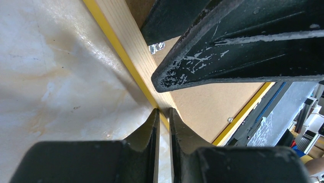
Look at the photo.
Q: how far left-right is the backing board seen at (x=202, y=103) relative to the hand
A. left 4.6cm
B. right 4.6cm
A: B.
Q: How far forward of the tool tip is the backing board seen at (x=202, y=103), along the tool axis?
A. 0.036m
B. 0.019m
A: A.
